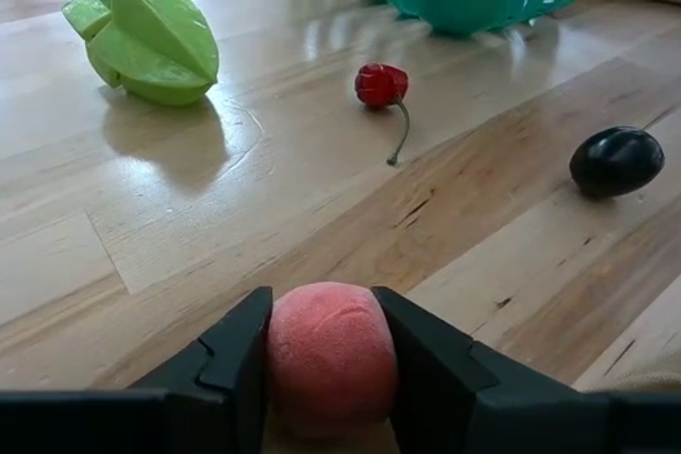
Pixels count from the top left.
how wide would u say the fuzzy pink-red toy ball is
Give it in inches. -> 1.0 inches
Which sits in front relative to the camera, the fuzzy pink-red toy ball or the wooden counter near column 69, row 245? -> The fuzzy pink-red toy ball
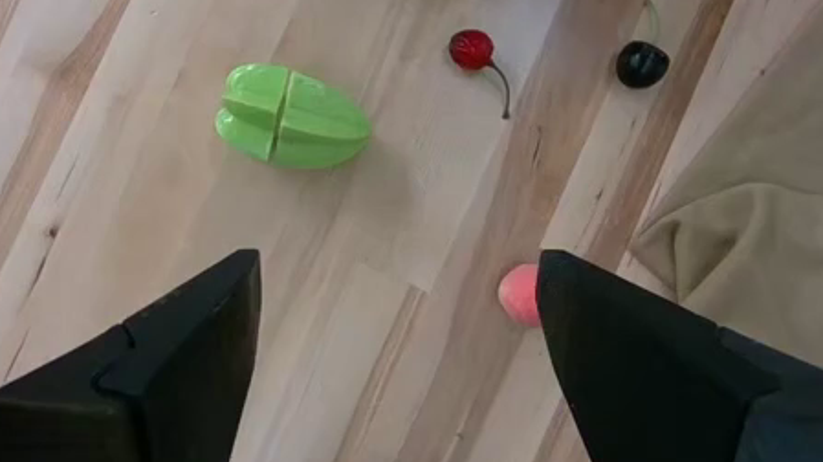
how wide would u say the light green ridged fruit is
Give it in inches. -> 1.8 inches
